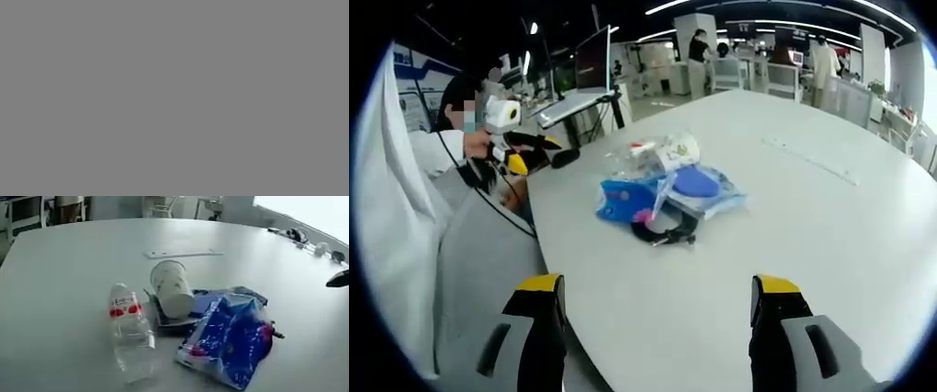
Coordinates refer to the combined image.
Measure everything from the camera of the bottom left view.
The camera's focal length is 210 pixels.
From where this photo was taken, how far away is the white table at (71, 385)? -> ~216 millimetres.
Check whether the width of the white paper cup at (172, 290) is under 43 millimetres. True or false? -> False.
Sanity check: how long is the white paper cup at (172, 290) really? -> ~107 millimetres.
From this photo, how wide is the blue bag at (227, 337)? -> ~116 millimetres.
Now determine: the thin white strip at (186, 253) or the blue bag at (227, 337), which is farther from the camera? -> The thin white strip.
